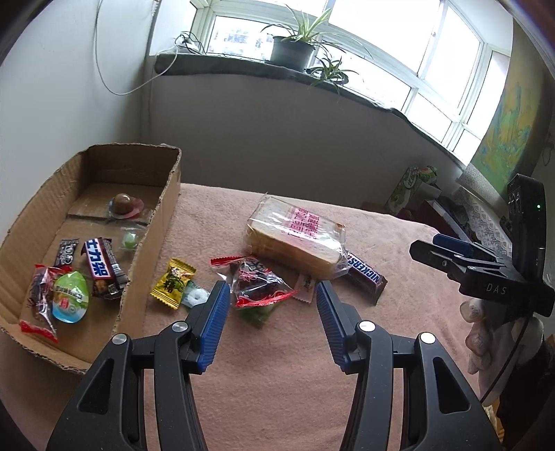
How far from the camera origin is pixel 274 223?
0.735 feet

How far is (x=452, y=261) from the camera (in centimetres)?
12.3

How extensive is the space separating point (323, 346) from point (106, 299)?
208 millimetres

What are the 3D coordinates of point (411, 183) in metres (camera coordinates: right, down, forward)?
(0.629, -0.215, 0.814)

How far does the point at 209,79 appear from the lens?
1.671 feet

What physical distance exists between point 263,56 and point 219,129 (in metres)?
0.879

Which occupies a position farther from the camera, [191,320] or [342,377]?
[342,377]

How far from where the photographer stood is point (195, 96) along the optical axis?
0.540m

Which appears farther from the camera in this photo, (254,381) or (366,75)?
(366,75)

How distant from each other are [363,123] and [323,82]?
21.9cm

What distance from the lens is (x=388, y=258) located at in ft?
0.983

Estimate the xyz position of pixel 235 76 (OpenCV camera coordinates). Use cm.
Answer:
(-11.7, -46.7, 51.4)

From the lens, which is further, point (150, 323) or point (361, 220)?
point (361, 220)

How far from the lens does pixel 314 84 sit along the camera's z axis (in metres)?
0.556

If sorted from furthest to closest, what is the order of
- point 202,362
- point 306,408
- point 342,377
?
point 342,377 > point 306,408 > point 202,362

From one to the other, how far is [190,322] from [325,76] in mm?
644

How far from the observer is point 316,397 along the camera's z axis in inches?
5.49

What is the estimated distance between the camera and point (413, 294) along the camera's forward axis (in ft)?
0.851

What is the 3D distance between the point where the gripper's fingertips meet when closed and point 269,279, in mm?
46

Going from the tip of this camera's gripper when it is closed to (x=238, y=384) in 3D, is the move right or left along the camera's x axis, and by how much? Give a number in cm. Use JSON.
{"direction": "left", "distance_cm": 2.8}

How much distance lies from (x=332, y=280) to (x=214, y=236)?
148mm

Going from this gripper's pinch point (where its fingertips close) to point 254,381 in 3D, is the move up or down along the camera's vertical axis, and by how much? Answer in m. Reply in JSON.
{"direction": "down", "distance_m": 0.087}

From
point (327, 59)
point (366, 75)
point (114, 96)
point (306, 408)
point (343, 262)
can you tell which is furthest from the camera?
point (366, 75)

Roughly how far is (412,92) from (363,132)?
1.208 meters

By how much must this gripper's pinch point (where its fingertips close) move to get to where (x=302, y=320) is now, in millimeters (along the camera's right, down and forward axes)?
(28, 53, 65)

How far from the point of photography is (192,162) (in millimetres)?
701

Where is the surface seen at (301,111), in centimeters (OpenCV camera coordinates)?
(9.1, -39.2, 62.3)
